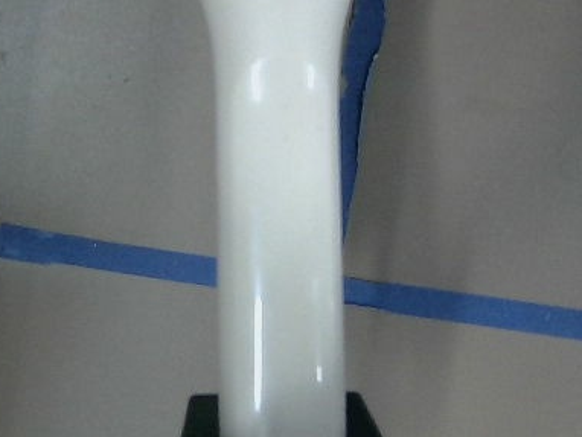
<question>At what distance from the camera does the spot at pixel (220, 93) appear?
A: 21.3 centimetres
B: 13.2 centimetres</question>
<answer>B</answer>
<question>Report the depth value at the spot at pixel (485, 5).
A: 20.4 centimetres
B: 34.7 centimetres</question>
<answer>A</answer>
<question>What is the direct line distance between the spot at pixel (491, 224) and the spot at pixel (485, 5)?
A: 4.6 centimetres
B: 6.5 centimetres</question>
<answer>B</answer>
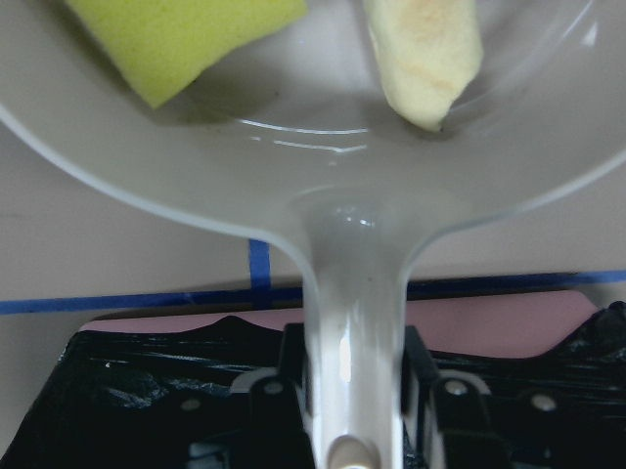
<question>At what distance from the camera does the spot at pixel (293, 285) appear?
A: 25.6 centimetres
B: 47.9 centimetres</question>
<answer>A</answer>
<question>Report the depth value at the spot at pixel (144, 248).
A: 23.2 centimetres
B: 32.6 centimetres
C: 16.5 centimetres</question>
<answer>A</answer>
<question>What is the direct line distance between the spot at pixel (107, 59) and the spot at pixel (245, 362)?
A: 14.5 centimetres
B: 38.1 centimetres
C: 23.5 centimetres</question>
<answer>A</answer>
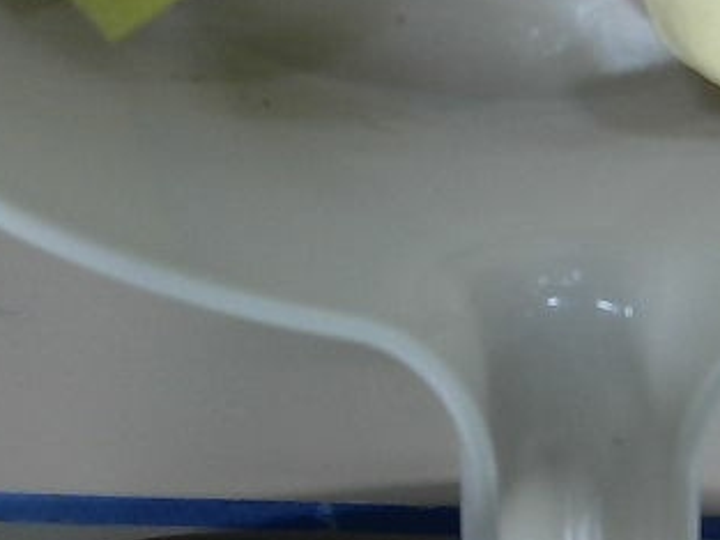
<question>At what distance from the camera does the spot at pixel (60, 203) appear?
A: 14.5 centimetres
B: 7.1 centimetres</question>
<answer>A</answer>
<question>Report the depth value at the spot at pixel (104, 60).
A: 18.0 centimetres
B: 10.1 centimetres</question>
<answer>A</answer>
<question>What is the direct line distance between the spot at pixel (590, 65) and the spot at pixel (104, 60)?
A: 4.4 centimetres
B: 8.1 centimetres</question>
<answer>B</answer>
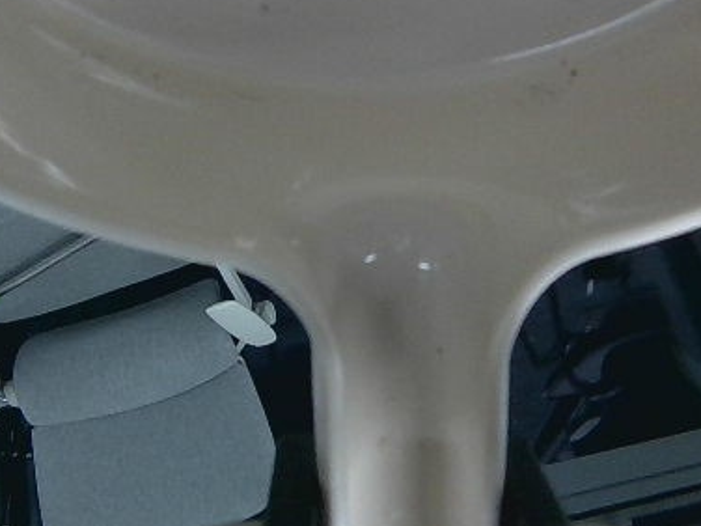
<question>At what distance from the camera does the spot at pixel (23, 103) appear?
A: 15.8 centimetres
B: 29.9 centimetres
C: 56.6 centimetres
D: 107.2 centimetres</question>
<answer>A</answer>
<question>Report the depth value at the spot at pixel (435, 260).
A: 9.3 centimetres
B: 26.7 centimetres
C: 45.2 centimetres
D: 15.8 centimetres</question>
<answer>D</answer>
<question>What is the direct line distance between the spot at pixel (435, 260) and the spot at pixel (23, 103)?
A: 34.0 centimetres
B: 16.5 centimetres
C: 8.0 centimetres
D: 70.1 centimetres</question>
<answer>C</answer>
